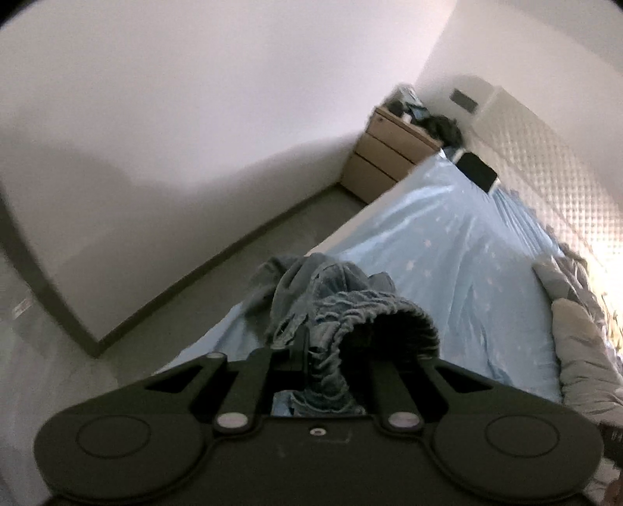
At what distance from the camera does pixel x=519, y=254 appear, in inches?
38.9 in
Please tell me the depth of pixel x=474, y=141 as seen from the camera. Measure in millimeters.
1361 mm
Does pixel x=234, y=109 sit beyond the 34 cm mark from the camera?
Yes
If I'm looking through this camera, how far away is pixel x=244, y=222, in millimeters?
1154 mm
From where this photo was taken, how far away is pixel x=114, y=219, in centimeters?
59.5 cm
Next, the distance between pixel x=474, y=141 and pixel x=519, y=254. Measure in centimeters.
76.6 cm
